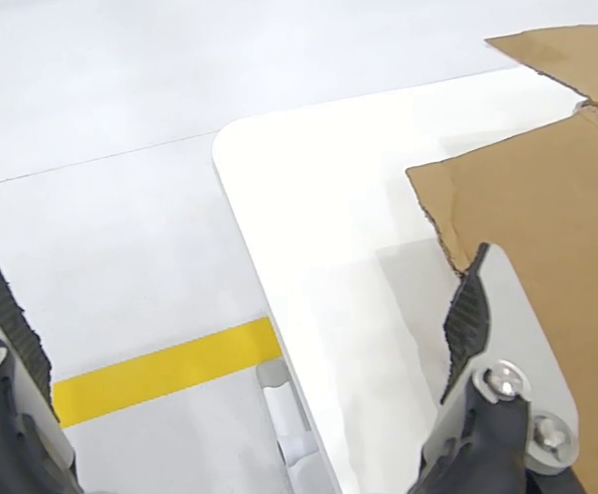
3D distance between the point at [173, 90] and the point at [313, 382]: 1.31 meters.
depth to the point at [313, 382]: 0.35 meters.
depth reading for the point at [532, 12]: 1.94 meters.
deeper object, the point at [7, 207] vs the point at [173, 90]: The point at [173, 90].
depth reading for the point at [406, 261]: 0.42 meters.
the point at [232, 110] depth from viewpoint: 1.44 meters.
